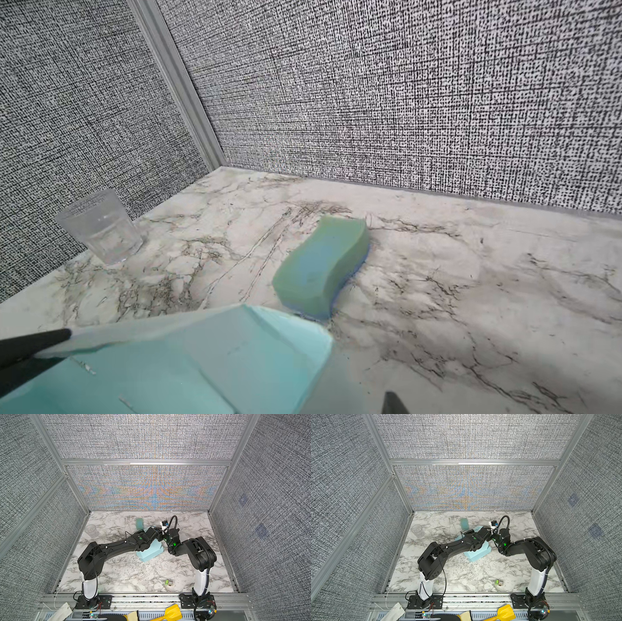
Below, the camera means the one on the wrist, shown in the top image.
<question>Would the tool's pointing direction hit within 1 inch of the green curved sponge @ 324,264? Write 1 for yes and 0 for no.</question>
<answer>0</answer>
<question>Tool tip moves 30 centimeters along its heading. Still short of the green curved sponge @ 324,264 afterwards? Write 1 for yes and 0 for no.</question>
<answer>0</answer>
